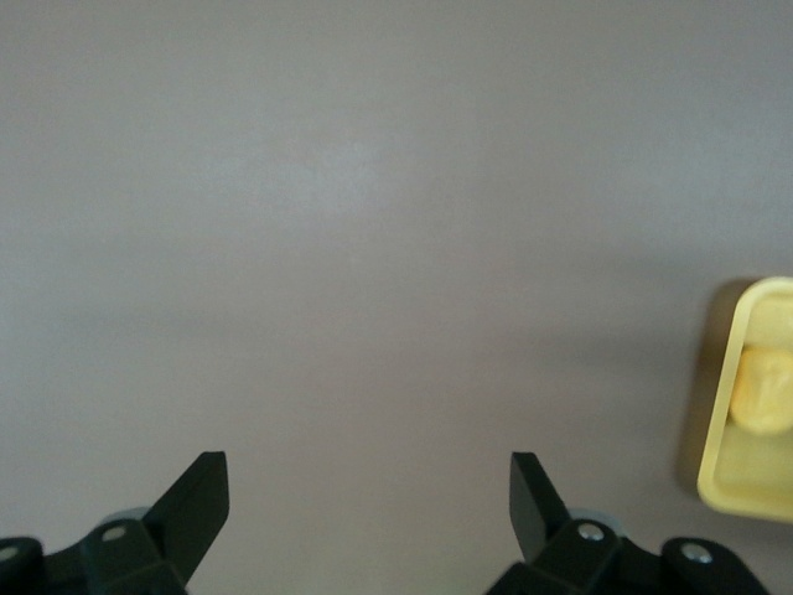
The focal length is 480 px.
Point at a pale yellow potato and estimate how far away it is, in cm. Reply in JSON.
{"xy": [761, 403], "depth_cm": 49.1}
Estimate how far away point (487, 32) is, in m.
0.50
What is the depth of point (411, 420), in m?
0.59
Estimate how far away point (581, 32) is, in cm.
48.7
